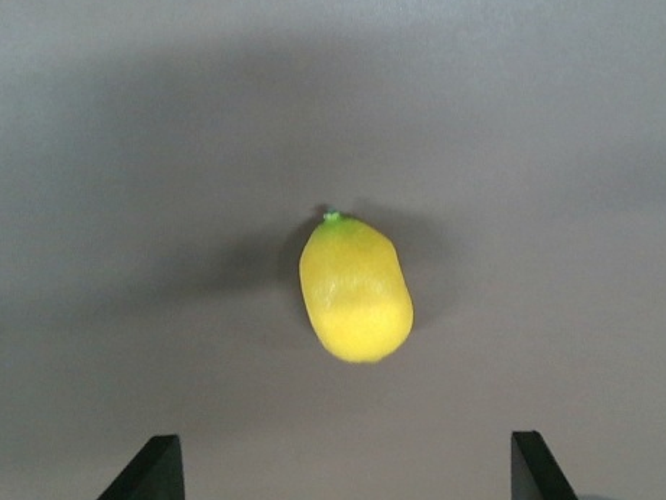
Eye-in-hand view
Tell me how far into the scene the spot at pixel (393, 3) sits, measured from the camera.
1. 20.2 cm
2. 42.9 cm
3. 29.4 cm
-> 3.
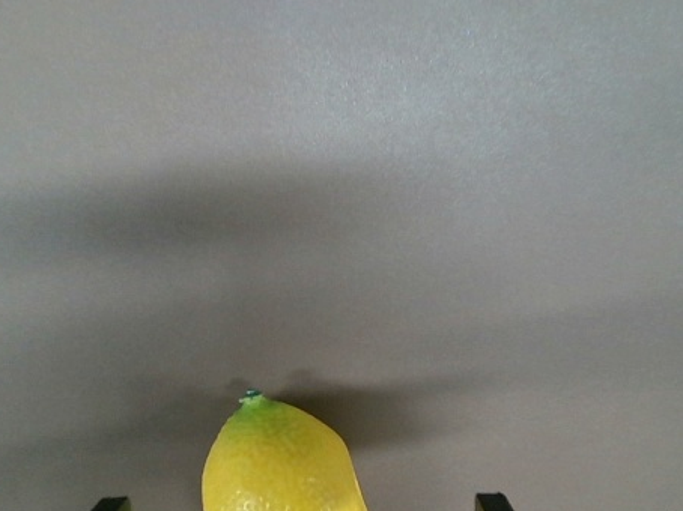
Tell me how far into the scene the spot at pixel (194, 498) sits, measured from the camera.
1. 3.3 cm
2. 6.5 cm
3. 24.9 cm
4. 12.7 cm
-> 3.
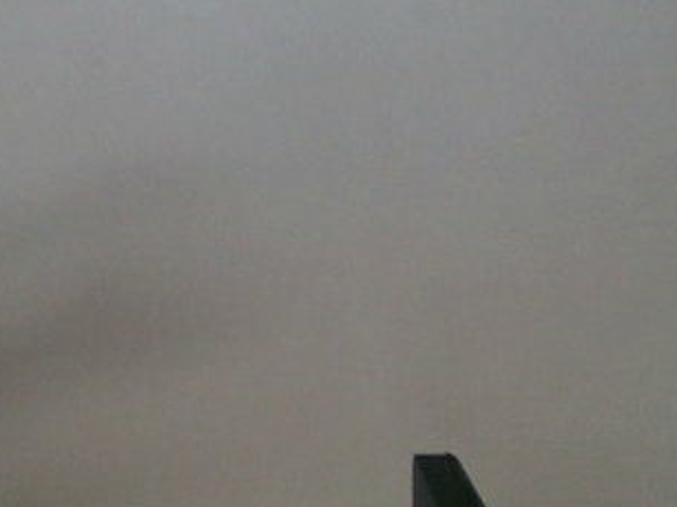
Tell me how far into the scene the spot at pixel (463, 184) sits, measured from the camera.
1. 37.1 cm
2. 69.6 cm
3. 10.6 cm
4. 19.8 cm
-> 2.
